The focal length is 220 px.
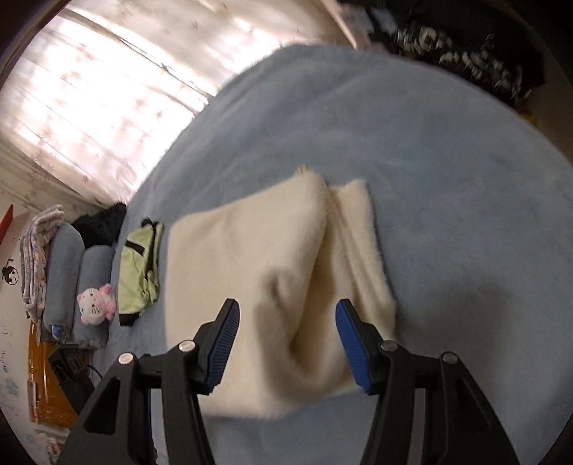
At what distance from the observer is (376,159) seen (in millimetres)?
256

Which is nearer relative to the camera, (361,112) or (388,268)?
(388,268)

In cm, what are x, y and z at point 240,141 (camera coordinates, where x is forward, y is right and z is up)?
(49.7, -11.9, 26.3)

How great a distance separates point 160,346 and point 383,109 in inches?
25.16

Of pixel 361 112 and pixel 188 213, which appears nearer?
pixel 361 112

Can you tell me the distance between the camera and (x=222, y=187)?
0.457 metres

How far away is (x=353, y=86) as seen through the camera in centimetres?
34.1

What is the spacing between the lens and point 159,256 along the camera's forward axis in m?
0.548

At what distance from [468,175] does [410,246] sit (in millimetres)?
115

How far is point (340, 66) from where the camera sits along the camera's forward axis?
1.299 feet

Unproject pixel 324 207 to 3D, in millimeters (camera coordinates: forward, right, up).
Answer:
(228, 39, 41)

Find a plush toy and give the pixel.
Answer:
(95, 304)

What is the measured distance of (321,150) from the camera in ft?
1.058

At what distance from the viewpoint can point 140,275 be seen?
0.510 m

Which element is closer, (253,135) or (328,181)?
(328,181)

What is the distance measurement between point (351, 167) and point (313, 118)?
0.171 metres

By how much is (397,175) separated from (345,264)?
0.129 meters

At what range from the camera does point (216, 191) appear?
46.7 cm
